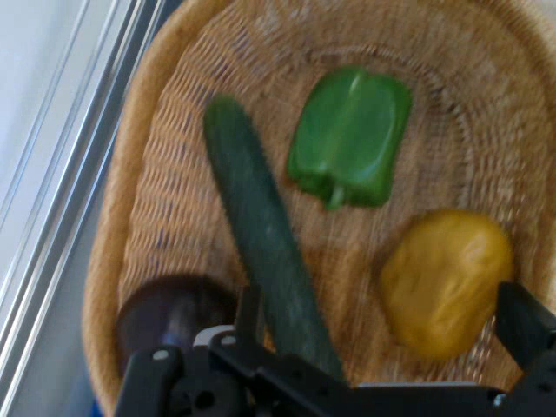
Prompt: Can u tell how long the pepper at pixel (349, 136) is
Measure in cm. No need to be exact. Number only.
Response: 9

Prompt: Tell me how far into the scene the purple vegetable at pixel (174, 314) sits, measured from the camera. Measure in cm. No need to be exact. Number only.
Response: 31

Prompt: Compute the depth of the yellow fruit at pixel (446, 280) in camera coordinates. Measure in cm. No need to be exact. Number only.
Response: 29

Prompt: How wide does the pepper at pixel (349, 136) measure in cm? No need to be exact. Number only.
Response: 6

Prompt: Find the distance between the pepper at pixel (349, 136) and the camera. Measure in cm. No need to be exact. Number only.
Response: 30

